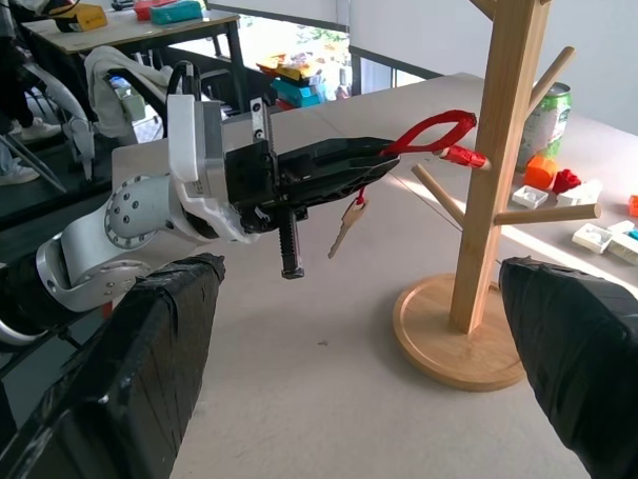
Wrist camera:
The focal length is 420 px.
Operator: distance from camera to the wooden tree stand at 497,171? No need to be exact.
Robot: 27 cm from the camera.
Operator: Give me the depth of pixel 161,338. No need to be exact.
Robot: That's 7 cm.
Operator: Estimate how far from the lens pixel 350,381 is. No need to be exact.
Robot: 35 cm from the camera.
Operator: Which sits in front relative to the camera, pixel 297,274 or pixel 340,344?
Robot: Pretty sure it's pixel 297,274.
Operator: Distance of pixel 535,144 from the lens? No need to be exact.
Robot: Maybe 56 cm.
